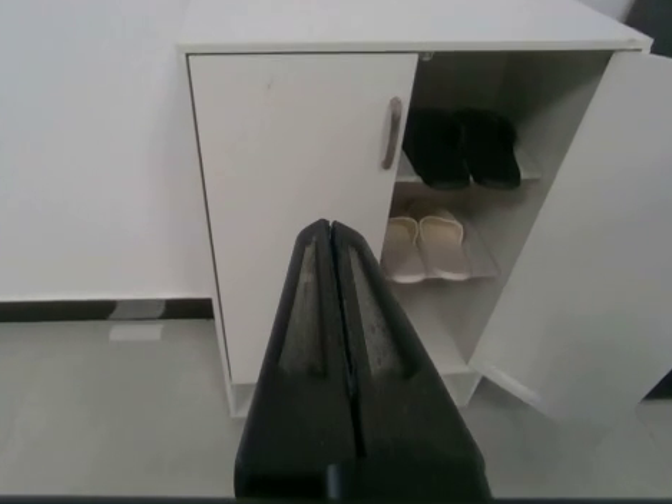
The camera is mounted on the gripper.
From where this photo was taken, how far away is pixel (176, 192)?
Roughly 1.017 m.
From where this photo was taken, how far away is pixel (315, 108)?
Roughly 0.584 m.
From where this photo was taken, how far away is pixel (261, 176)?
Roughly 0.634 m.
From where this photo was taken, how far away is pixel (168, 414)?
Roughly 1.072 m.
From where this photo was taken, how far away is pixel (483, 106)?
Roughly 0.985 m.
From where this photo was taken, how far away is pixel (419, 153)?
Roughly 0.811 m.
